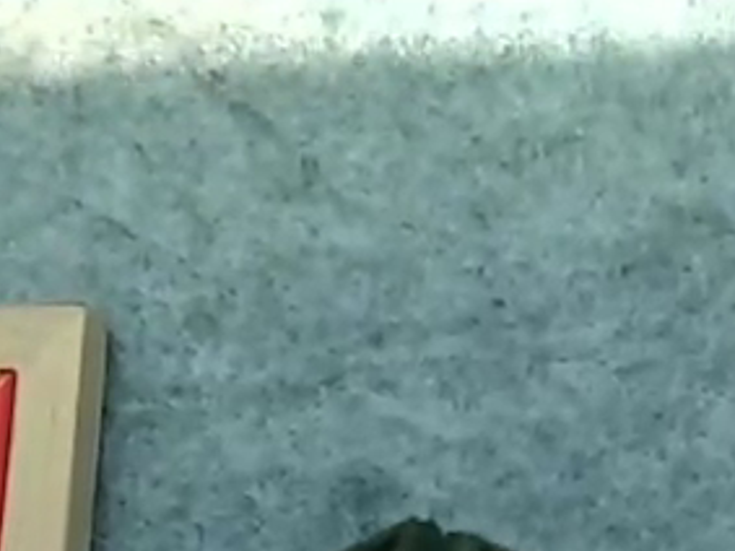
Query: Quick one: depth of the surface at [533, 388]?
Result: 171 mm
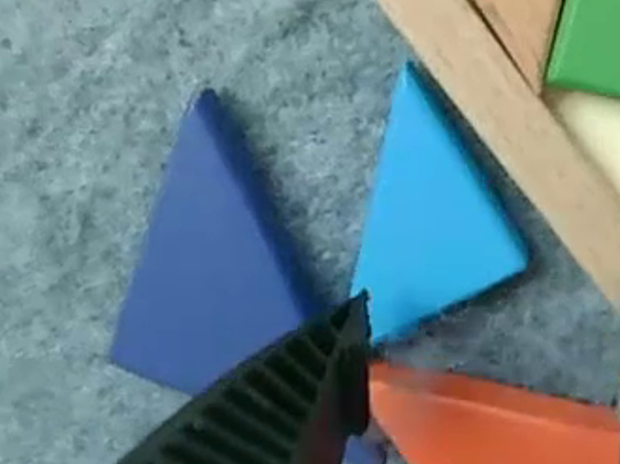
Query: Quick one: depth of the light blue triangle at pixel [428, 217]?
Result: 124 mm
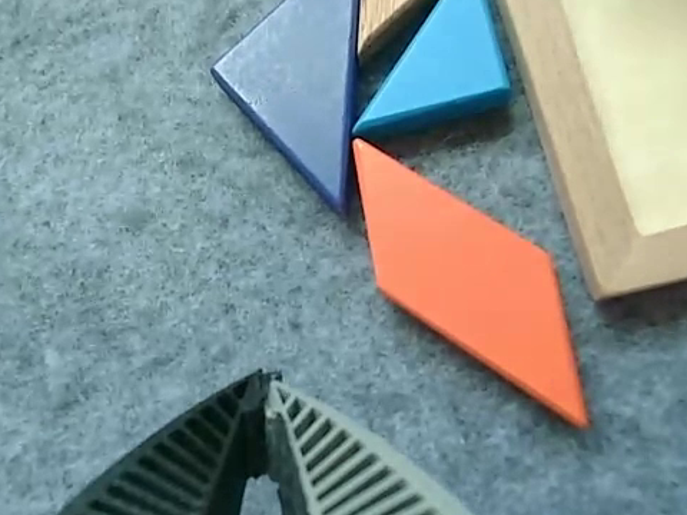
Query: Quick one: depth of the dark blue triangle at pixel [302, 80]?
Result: 147 mm
